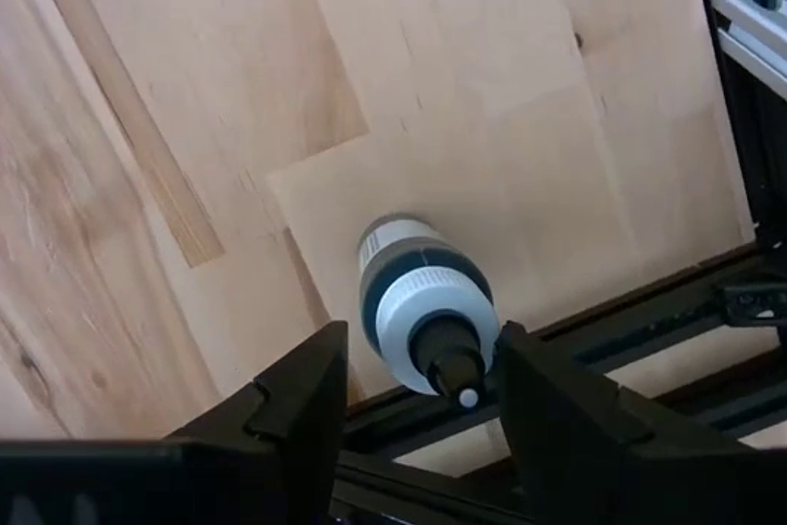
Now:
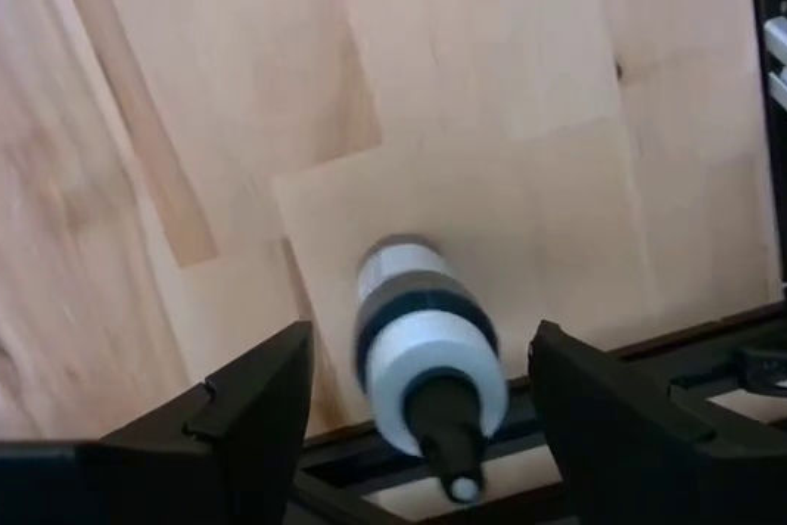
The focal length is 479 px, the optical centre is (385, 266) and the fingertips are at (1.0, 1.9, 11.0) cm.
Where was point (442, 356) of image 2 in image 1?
[438, 300]
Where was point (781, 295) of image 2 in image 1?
[753, 235]
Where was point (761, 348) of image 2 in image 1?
[738, 284]
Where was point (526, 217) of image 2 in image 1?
[507, 186]
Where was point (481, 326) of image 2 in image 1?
[472, 276]
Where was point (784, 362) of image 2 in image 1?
[759, 293]
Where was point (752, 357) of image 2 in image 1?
[730, 293]
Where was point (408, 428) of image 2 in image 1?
[417, 368]
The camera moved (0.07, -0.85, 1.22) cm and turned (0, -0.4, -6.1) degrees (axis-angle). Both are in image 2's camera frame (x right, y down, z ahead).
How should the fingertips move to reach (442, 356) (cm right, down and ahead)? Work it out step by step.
Same point in image 1: (438, 300)
Lens distortion: small
With the camera's turn undone = (438, 300) rotated by (0, 0.4, 6.1) degrees = (437, 306)
Disparity in y = 306 - 356 = -50 px
Pixels from centre = 306 - 266 = 40 px
Depth = (focal length · move down - pixels from centre · move ahead) / disparity = (479 · (-0.85) - 40 · 1.22) / (-50) = (-407.15 - 48.8) / (-50) = -455.95 / (-50) = 9.1 cm
Right of the camera = (x - centre x) · depth / focal length = (442 - 385) · 9.1 / 479 = 1.1 cm
Down from the camera = (y - centre y) · depth / focal length = (356 - 266) · 9.1 / 479 = 1.7 cm
Offset = (right, down, depth) - fingertips = (1.1, 1.7, 9.1) - (1.0, 1.9, 11.0) = (0.1, -0.2, -1.9) cm
Between the fingers? yes
